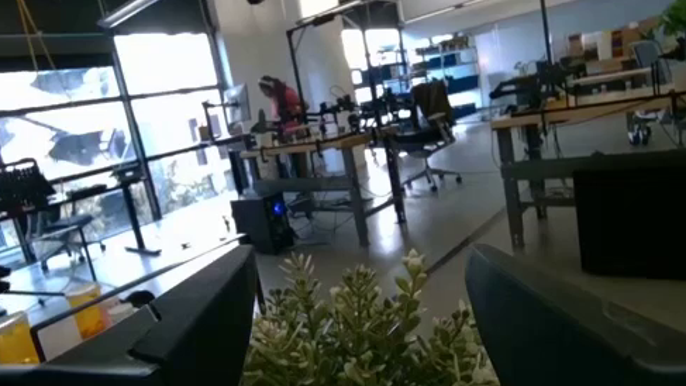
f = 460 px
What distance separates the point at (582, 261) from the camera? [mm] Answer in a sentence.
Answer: Along the camera's viewing axis, the point at (582, 261) is 2439 millimeters out.
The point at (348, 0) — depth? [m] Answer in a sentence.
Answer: Relative to the camera, the point at (348, 0) sits at a depth of 4.745 meters.
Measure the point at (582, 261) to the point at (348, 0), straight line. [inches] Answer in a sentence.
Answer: The estimated distance from the point at (348, 0) to the point at (582, 261) is 137.7 inches.
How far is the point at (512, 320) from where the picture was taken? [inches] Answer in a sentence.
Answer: The point at (512, 320) sits 3.4 inches from the camera.
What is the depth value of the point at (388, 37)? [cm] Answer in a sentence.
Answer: In this image, the depth of the point at (388, 37) is roughly 462.2 centimeters.
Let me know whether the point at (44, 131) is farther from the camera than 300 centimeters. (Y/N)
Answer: Y
